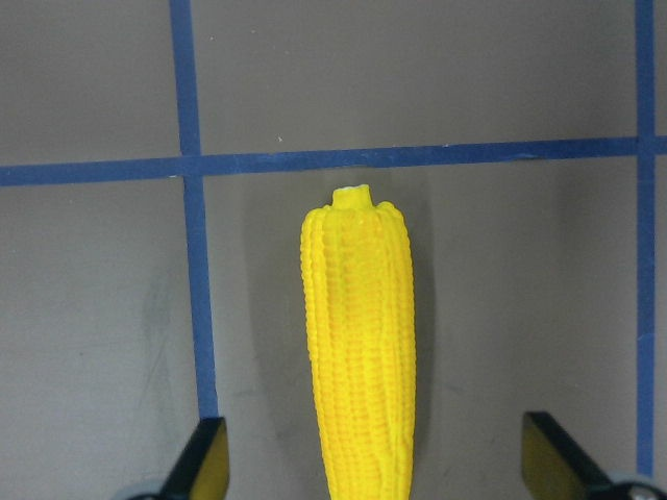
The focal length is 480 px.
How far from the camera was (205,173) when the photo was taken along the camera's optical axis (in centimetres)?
24.0

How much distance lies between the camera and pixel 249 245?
0.245m

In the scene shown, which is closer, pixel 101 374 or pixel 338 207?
pixel 338 207

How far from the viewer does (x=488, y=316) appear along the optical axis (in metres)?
0.255

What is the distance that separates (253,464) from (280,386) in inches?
1.74

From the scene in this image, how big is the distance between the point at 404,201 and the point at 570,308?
10.6 centimetres

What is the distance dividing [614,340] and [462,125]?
0.464 ft

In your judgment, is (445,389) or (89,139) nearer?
(89,139)

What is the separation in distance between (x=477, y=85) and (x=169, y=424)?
0.234 metres

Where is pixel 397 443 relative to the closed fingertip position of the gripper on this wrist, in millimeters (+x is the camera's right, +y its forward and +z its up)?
(16, 57, -29)

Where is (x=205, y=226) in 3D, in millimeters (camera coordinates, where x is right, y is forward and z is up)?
(-65, 243, 12)

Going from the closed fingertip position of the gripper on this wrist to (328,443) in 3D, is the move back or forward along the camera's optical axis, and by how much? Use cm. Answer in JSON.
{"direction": "forward", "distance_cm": 6.0}

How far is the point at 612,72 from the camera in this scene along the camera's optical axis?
0.246m

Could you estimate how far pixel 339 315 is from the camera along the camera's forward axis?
0.682 feet

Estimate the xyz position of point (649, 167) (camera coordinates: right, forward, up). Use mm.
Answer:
(164, 252, 43)

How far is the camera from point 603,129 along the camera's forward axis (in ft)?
0.816

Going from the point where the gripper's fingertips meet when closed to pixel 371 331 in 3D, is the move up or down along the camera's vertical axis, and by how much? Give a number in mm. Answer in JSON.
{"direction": "up", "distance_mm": 23}

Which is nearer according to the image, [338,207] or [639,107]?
[338,207]

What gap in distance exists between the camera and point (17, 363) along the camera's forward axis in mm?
244

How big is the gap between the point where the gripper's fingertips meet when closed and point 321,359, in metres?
0.059

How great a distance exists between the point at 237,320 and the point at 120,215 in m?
0.078

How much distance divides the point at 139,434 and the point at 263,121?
17.3cm

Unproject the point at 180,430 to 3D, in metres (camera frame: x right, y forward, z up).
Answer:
(-0.080, 0.252, -0.094)

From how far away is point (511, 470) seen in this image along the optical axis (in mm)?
264

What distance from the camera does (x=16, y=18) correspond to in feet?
0.751
